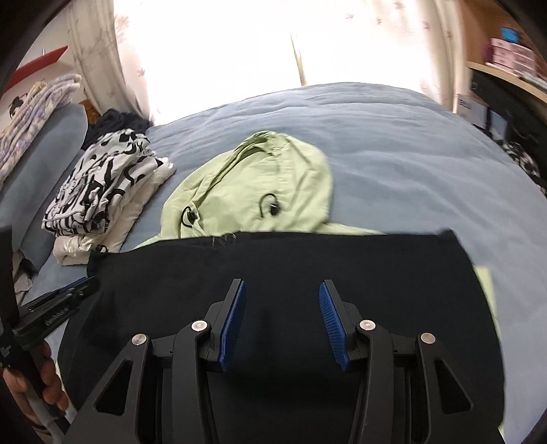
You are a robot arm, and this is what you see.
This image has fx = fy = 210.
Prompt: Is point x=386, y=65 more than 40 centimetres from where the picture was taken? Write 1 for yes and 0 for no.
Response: 1

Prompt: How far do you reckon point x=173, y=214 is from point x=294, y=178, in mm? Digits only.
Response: 234

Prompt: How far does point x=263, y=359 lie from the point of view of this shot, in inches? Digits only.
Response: 5.9

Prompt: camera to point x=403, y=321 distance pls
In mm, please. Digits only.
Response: 157

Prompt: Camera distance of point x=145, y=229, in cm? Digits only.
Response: 41.5

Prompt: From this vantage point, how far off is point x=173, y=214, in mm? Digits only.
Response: 362

